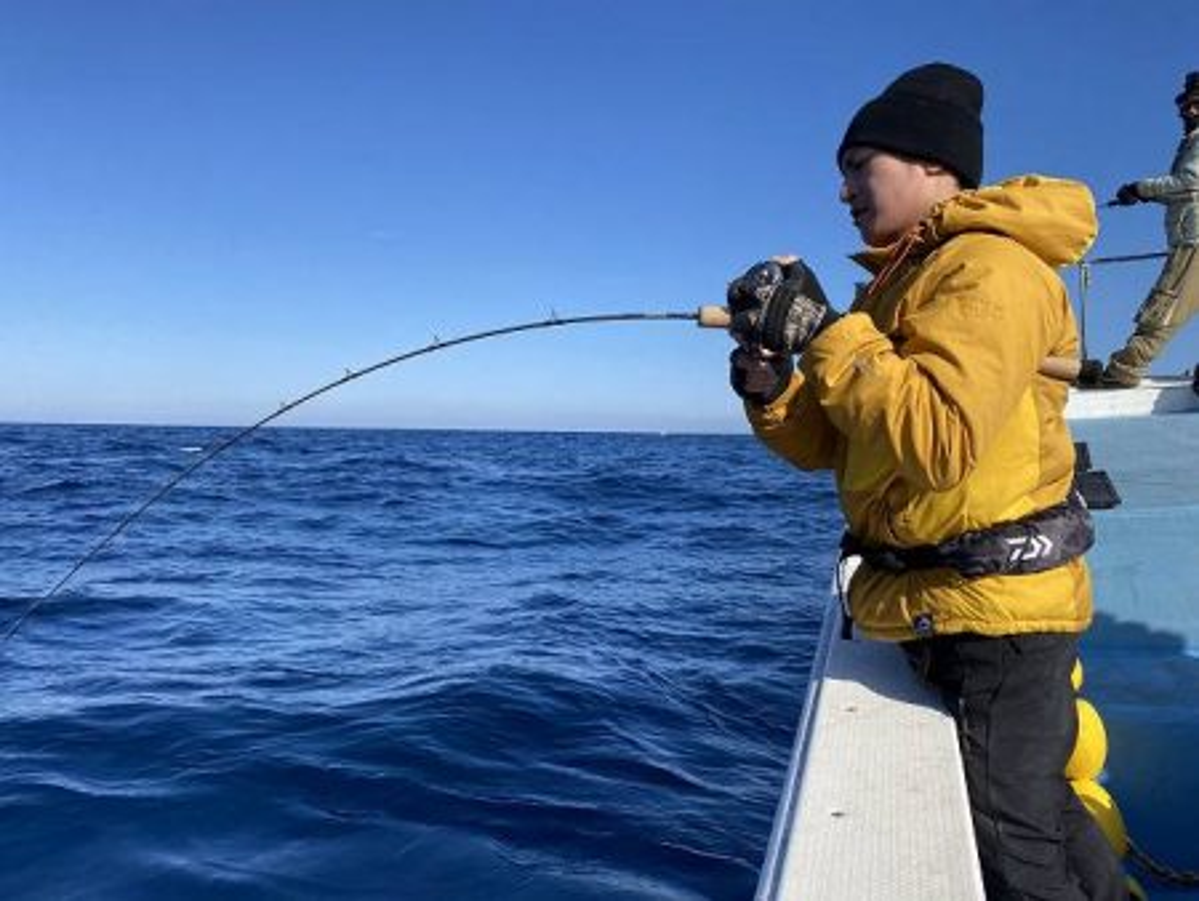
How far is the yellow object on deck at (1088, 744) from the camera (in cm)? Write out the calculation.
Edge pixels: (1084, 698), (1074, 781)
Physical size ≈ 22.2 cm
Size in the image = √((1084 - 1074)² + (781 - 698)²) = 84 px
Focal length ≈ 1020 px
Distance = focal length · physical size / size in the image = 1020 · 22.2 / 84 = 269.6 cm
